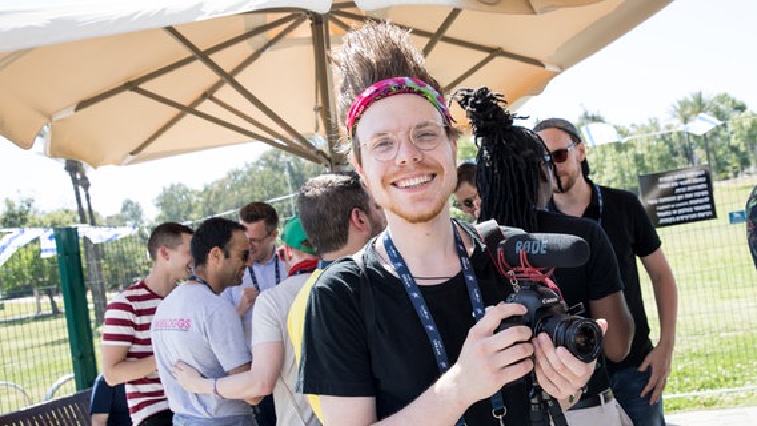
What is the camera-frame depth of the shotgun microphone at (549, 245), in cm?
149.1
